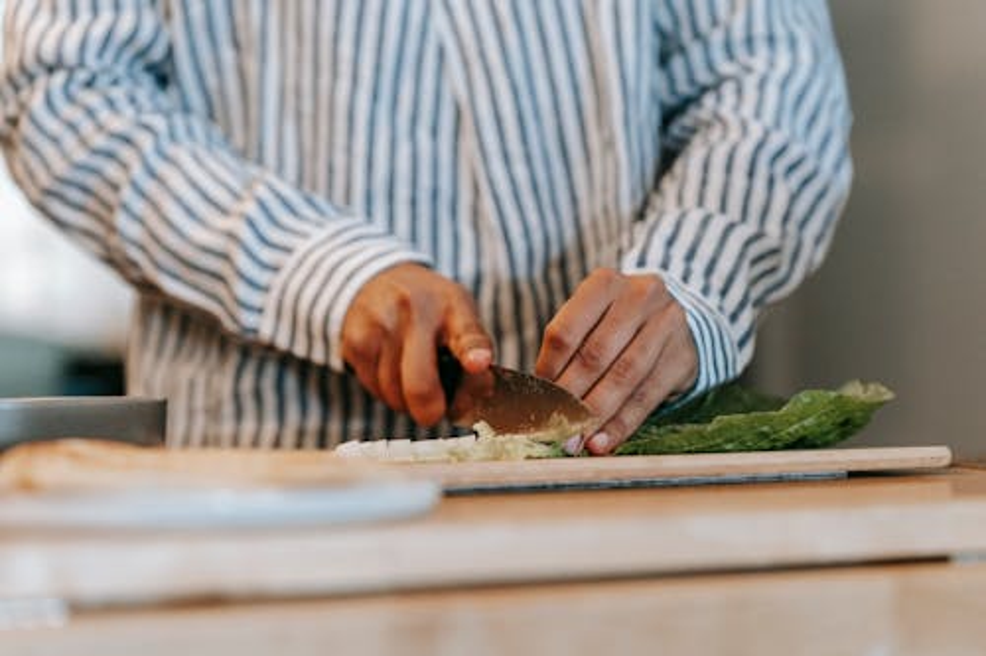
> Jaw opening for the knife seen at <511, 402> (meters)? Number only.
0.04
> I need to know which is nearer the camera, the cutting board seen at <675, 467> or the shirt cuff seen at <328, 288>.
cutting board
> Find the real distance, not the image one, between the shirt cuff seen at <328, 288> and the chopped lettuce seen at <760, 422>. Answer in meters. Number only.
0.40
